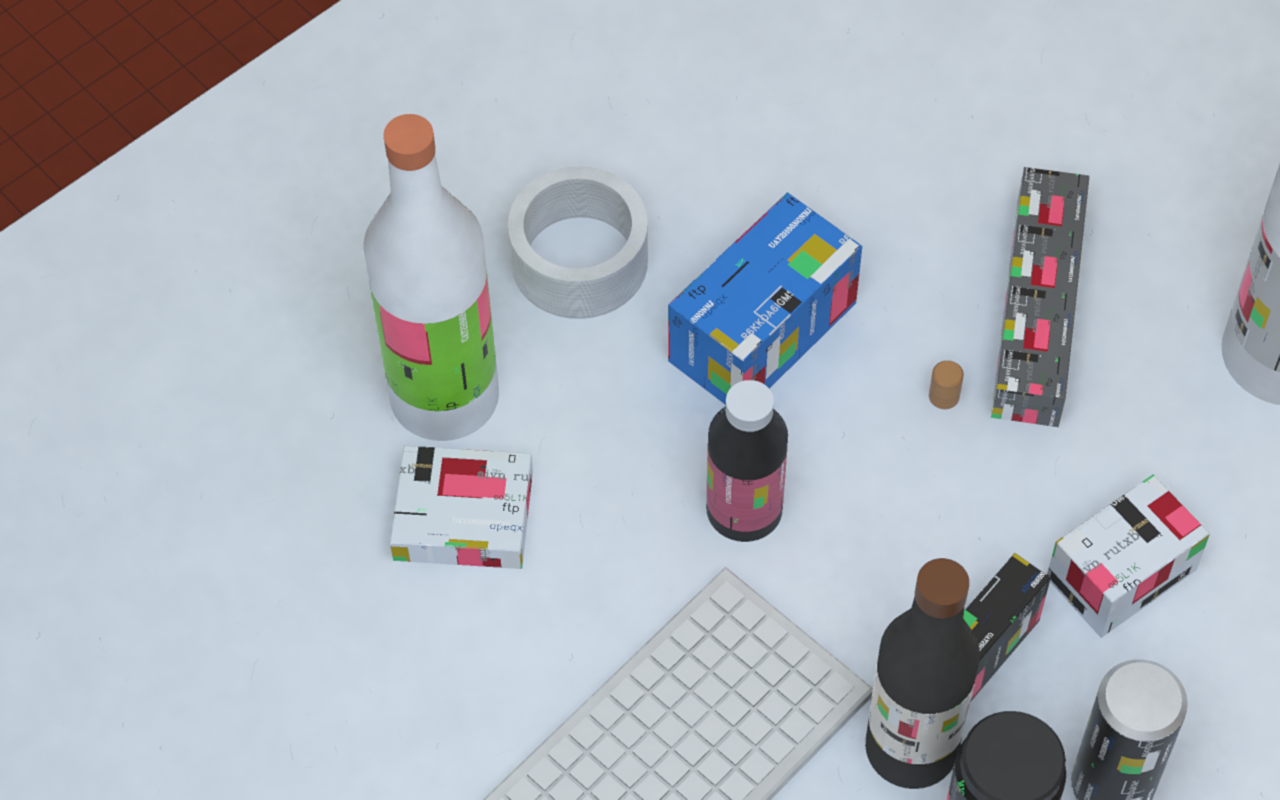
depth reading for the surface at (1055, 141) = 2.0 meters.
the surface at (378, 624) distance to camera = 1.8 meters.
the box at (1041, 297) camera distance = 1.9 meters.
the cylinder at (946, 384) depth value = 1.8 meters.
the surface at (501, 251) to the cylinder at (946, 384) dist = 0.3 meters.
camera-to-surface at (501, 251) distance = 1.9 meters.
